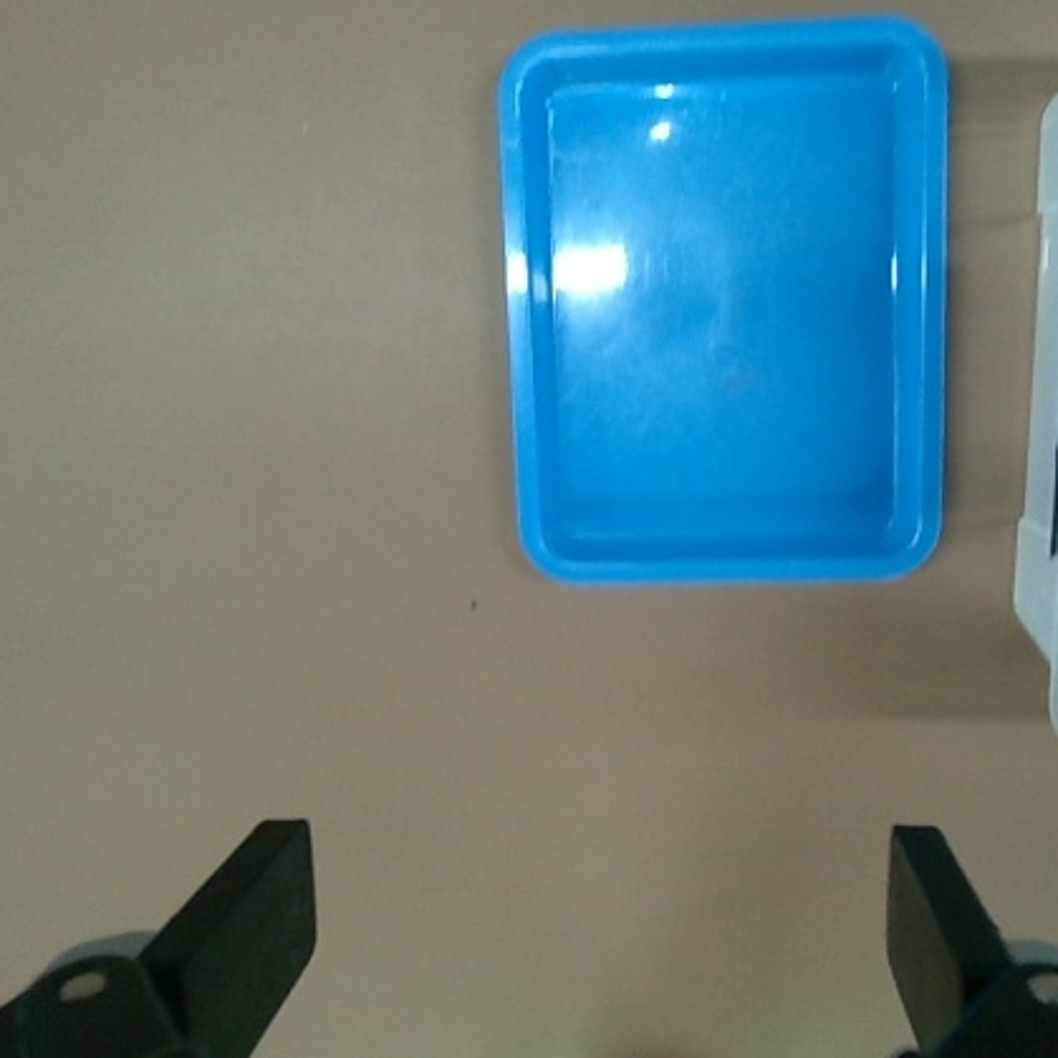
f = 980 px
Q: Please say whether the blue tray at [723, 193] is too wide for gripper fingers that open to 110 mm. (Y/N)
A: Y.
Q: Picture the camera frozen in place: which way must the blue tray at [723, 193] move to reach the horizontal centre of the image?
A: Left.
